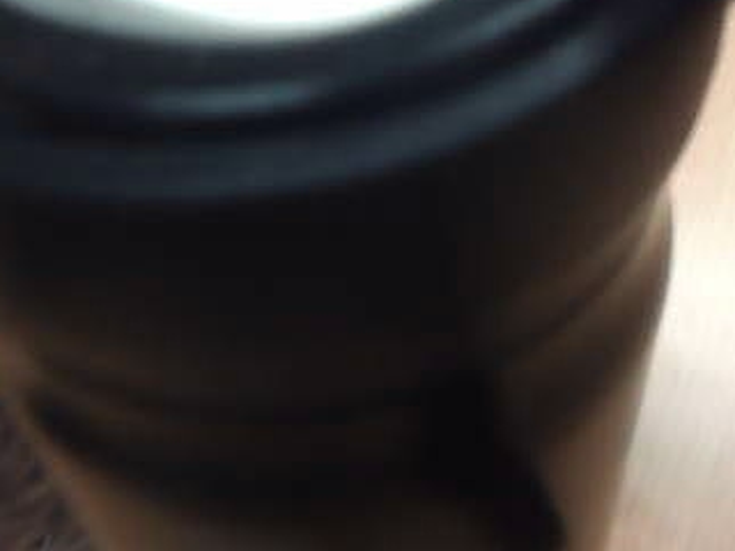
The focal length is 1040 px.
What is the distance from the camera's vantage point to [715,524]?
0.250 metres

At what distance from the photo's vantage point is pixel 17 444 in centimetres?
17.3

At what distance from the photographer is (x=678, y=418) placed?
10.54 inches

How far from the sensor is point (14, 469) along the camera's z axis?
0.175 metres

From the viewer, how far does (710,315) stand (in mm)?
286
